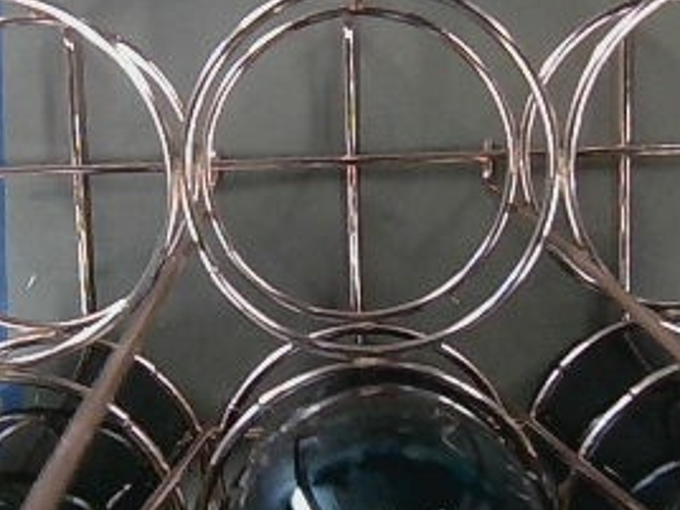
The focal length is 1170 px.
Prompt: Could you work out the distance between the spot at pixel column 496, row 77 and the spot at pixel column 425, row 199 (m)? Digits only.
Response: 0.045

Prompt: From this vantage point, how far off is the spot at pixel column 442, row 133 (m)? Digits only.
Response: 0.379

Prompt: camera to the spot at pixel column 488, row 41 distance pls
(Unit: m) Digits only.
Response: 0.375

